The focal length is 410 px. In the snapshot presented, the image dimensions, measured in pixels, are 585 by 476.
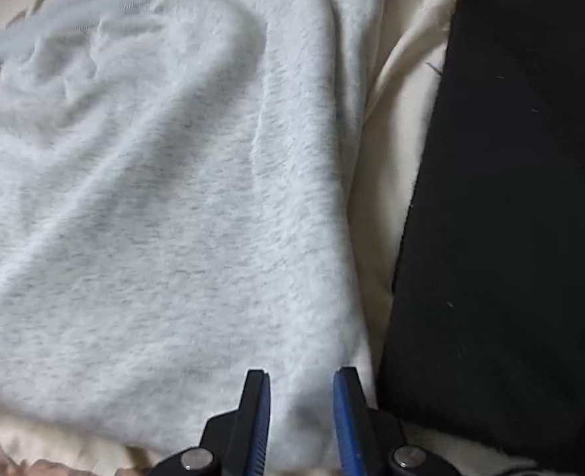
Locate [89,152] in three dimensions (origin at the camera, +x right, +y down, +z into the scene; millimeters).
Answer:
(-111, -49, 202)

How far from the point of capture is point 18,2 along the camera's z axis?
0.365m

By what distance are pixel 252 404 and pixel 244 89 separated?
16.0cm

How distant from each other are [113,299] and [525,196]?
0.575 feet

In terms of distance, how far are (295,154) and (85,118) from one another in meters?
0.138

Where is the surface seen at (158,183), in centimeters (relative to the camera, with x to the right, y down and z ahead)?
(-6.3, -2.6, 18.3)

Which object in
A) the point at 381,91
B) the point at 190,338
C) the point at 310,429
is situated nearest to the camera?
the point at 310,429

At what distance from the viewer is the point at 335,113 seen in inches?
6.55

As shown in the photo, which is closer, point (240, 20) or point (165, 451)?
point (165, 451)

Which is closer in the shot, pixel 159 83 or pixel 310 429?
pixel 310 429

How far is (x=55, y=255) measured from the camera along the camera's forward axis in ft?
0.569

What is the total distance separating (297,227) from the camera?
149mm

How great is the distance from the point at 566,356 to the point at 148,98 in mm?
233

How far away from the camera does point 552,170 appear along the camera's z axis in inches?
5.47

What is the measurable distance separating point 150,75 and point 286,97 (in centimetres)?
9.3

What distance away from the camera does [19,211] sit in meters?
0.193

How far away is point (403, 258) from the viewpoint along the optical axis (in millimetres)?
151

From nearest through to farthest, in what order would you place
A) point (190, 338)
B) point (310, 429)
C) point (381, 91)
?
1. point (310, 429)
2. point (190, 338)
3. point (381, 91)

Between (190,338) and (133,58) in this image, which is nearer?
(190,338)

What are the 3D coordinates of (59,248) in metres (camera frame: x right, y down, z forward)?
(-0.112, 0.003, 0.175)

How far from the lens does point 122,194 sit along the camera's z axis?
0.587ft

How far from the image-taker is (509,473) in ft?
0.390

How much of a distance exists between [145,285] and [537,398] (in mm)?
161
